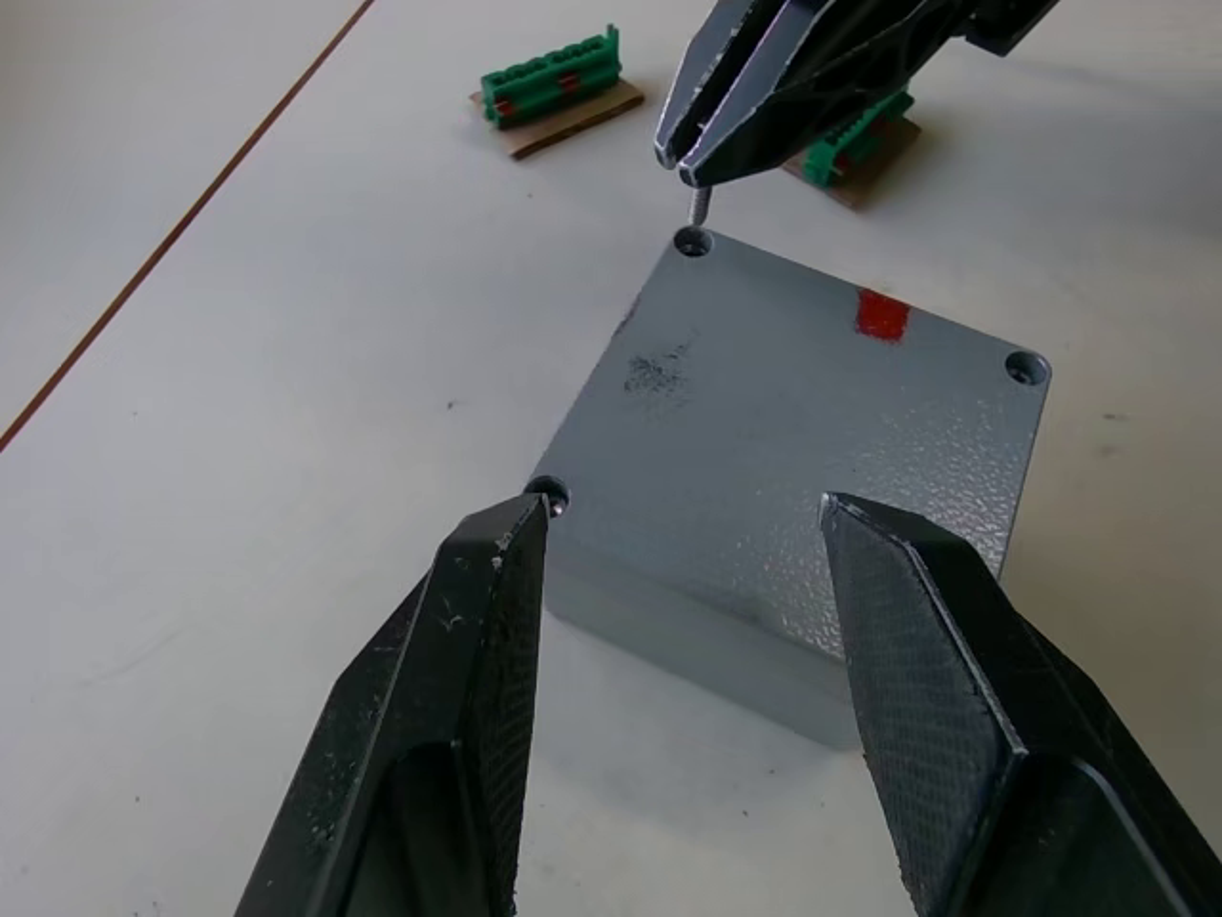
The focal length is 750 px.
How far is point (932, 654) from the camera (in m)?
0.07
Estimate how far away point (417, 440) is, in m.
0.19
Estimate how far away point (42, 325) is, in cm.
20.3
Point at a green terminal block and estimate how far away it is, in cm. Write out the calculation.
Position in the image: (537, 86)
Edges: (485, 106), (617, 54)
Span in the image = √((617 − 485)² + (106 − 54)²) = 142 px
True span ≈ 4.6 cm
Depth = focal length × true span ÷ span in the image = 750 × 4.6 ÷ 142 = 24.3 cm
